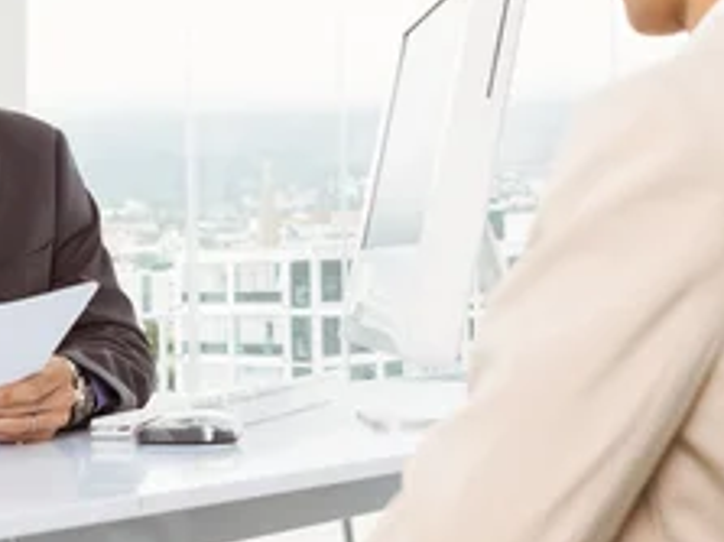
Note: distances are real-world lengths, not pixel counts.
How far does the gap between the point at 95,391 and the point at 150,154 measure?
1.98 metres

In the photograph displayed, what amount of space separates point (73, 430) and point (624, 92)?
107 centimetres

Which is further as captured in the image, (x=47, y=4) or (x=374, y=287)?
(x=47, y=4)

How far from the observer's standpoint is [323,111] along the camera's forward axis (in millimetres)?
4141

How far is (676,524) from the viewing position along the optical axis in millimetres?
875

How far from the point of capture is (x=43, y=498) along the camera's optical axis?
1216 millimetres

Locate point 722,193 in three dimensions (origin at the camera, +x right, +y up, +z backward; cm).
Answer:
(20, 4, -79)

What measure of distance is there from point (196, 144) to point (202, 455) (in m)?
2.36

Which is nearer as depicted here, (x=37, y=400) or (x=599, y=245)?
(x=599, y=245)

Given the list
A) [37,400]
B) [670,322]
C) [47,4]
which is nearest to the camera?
[670,322]

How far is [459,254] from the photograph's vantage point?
150 cm

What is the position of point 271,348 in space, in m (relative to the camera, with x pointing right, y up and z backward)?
(-0.24, -0.21, -4.01)

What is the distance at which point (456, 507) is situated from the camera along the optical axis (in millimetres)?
812

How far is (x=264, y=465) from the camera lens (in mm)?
1404

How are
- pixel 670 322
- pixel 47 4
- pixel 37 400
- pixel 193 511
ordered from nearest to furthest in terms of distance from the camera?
1. pixel 670 322
2. pixel 193 511
3. pixel 37 400
4. pixel 47 4

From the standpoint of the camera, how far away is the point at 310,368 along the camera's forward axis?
4.17 m

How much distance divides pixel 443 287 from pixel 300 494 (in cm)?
25

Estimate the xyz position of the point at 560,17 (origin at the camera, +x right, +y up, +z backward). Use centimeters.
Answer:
(63, 80, -454)

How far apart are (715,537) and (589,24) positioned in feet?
12.2

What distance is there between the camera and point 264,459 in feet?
4.78

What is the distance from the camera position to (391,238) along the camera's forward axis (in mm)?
1757
